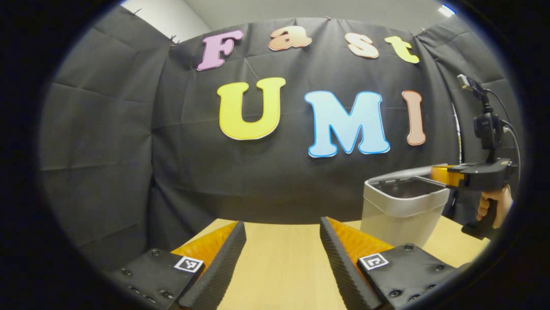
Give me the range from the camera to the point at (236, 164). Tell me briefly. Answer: 78.3 centimetres from the camera.
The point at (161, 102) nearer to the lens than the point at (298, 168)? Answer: No
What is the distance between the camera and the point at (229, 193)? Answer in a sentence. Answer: I'd say 79.6 centimetres.
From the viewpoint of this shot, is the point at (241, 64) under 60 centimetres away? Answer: No
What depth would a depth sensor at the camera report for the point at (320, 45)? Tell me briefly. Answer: Looks like 69.7 centimetres.
